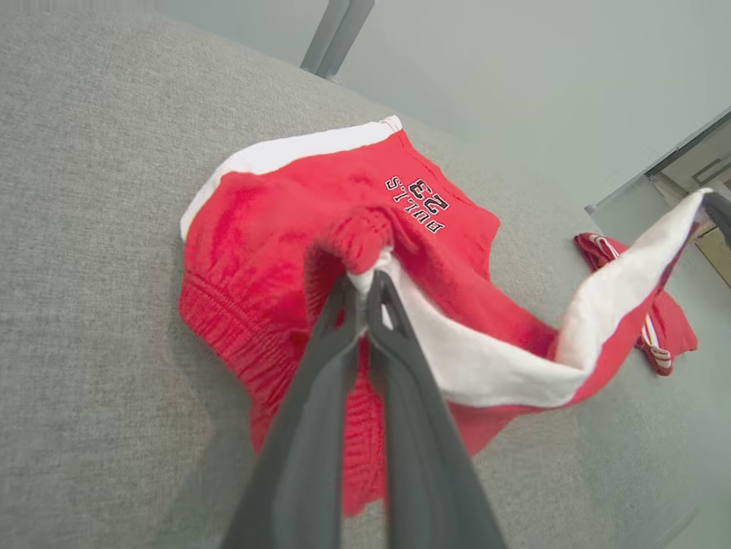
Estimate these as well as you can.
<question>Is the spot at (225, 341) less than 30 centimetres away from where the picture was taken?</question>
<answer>Yes</answer>
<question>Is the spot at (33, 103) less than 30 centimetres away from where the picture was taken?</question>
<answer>Yes</answer>
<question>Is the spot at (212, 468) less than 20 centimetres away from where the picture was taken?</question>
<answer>Yes</answer>
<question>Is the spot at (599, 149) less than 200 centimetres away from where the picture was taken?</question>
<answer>Yes</answer>
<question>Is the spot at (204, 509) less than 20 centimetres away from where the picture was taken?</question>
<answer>Yes</answer>
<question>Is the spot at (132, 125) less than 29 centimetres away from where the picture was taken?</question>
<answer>Yes</answer>
